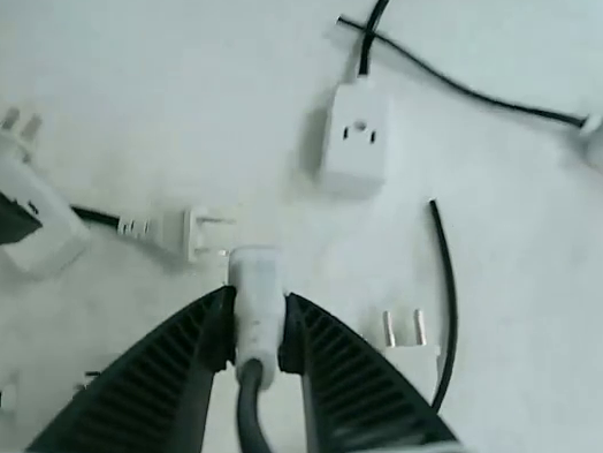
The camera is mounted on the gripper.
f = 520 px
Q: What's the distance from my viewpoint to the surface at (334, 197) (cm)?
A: ~24.3cm
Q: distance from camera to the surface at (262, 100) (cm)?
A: ~26.2cm
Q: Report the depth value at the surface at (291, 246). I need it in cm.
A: ~23.3cm
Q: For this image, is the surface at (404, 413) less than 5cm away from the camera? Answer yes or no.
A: No
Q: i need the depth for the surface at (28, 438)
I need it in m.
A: ~0.197m
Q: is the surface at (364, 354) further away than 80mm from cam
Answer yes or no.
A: Yes
